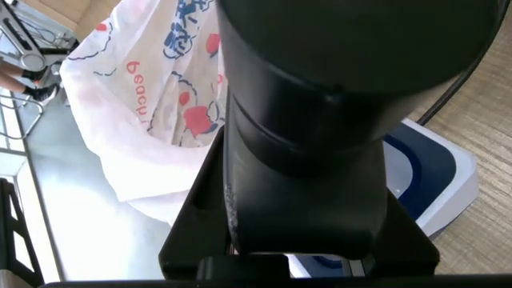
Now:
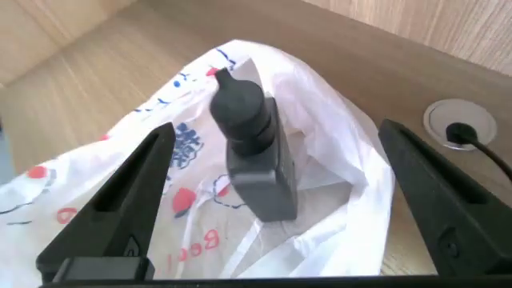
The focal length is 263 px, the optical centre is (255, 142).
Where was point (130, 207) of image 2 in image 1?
on the gripper
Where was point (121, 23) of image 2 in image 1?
out of view
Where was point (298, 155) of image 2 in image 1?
out of view
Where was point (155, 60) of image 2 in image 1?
out of view
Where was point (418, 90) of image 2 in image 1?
out of view
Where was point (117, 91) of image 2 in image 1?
out of view
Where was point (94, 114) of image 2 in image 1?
hidden
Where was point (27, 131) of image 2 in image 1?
hidden
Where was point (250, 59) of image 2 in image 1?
out of view
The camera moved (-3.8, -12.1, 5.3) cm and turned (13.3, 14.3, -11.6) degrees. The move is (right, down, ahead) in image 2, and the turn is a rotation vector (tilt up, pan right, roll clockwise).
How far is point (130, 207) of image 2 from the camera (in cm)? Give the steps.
Match in image 1: it moves with the camera, so can't triangulate
Depth by eye ~ 7.8 cm
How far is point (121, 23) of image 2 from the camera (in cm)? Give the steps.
Match in image 1: out of view, so can't triangulate
Depth by eye ~ 52.9 cm
